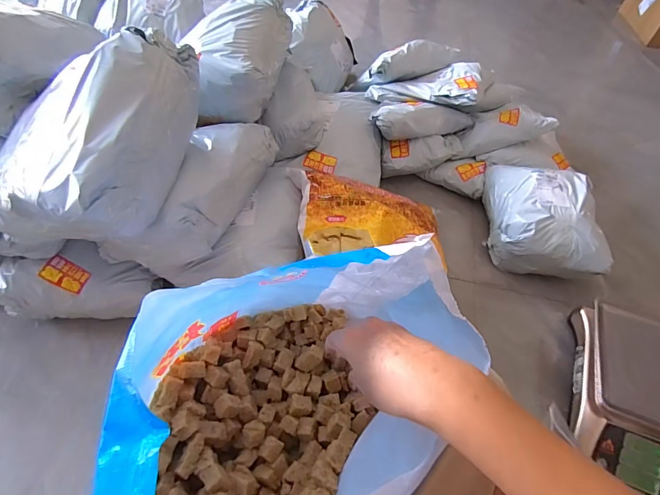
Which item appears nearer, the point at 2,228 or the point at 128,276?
the point at 2,228

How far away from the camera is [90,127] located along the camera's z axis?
0.548 m

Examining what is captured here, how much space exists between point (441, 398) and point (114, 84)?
2.116 ft

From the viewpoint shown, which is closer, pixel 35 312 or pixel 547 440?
pixel 547 440

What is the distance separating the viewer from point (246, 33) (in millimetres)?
807

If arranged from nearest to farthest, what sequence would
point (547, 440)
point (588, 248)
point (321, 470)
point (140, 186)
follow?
point (547, 440) < point (321, 470) < point (140, 186) < point (588, 248)

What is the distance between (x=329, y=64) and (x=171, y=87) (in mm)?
729

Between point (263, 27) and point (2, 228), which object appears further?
point (263, 27)

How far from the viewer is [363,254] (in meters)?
0.355

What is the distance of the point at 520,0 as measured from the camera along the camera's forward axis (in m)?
1.957

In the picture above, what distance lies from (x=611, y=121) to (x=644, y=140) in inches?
6.07

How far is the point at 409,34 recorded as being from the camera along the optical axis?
2.228 metres

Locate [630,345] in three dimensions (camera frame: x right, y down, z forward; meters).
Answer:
(0.623, 0.200, 0.815)

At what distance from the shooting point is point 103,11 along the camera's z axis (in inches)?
44.84

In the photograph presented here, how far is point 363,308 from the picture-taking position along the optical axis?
0.505 metres

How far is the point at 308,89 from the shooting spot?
39.90 inches

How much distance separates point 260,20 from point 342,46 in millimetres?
528

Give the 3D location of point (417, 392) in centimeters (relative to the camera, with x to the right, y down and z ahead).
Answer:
(5.6, 9.2, 25.3)

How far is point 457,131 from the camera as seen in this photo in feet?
3.616

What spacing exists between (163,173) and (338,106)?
2.071 feet

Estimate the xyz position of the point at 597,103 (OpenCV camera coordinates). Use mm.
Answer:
(1195, -651, 1683)

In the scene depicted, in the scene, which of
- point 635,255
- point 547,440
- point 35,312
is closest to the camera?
point 547,440

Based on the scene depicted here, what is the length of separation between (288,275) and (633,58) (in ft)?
7.051
